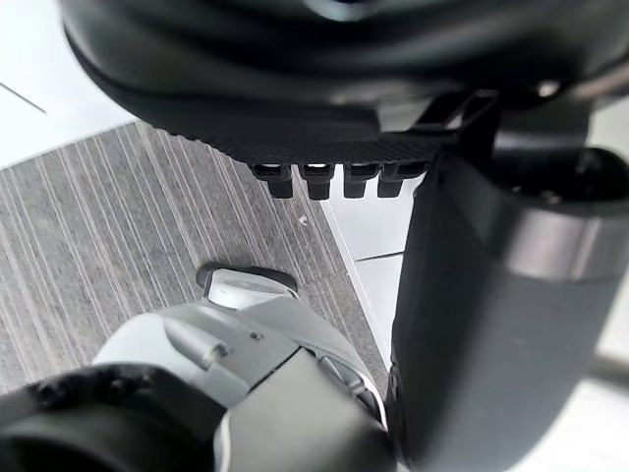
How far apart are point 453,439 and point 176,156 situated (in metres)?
0.62

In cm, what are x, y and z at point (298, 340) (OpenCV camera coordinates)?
(-1.2, 3.6, 11.6)

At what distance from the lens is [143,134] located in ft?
1.80

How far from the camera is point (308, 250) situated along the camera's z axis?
0.58 m

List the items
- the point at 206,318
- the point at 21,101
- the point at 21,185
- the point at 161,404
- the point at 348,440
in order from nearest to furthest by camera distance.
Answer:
1. the point at 161,404
2. the point at 348,440
3. the point at 206,318
4. the point at 21,101
5. the point at 21,185

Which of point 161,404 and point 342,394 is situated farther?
point 342,394

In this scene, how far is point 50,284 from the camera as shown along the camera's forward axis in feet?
1.72

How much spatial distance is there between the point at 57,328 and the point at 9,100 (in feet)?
1.23

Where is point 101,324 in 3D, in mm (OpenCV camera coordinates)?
(-411, 134, 533)

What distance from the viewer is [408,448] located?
0.08 meters

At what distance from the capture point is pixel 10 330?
513mm

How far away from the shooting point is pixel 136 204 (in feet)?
1.79

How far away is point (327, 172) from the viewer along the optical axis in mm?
118

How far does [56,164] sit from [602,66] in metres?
0.73

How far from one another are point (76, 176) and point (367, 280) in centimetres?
55.9

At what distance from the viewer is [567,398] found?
0.162 ft

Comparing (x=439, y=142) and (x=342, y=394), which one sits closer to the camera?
(x=439, y=142)

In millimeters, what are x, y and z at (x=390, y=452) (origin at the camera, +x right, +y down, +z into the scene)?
(21, 68, 99)

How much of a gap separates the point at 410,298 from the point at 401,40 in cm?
4.4

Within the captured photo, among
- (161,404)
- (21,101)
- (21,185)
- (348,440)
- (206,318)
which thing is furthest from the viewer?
(21,185)

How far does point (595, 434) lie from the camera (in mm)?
140

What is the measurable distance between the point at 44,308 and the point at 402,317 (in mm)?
701

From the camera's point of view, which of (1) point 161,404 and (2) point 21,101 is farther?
(2) point 21,101
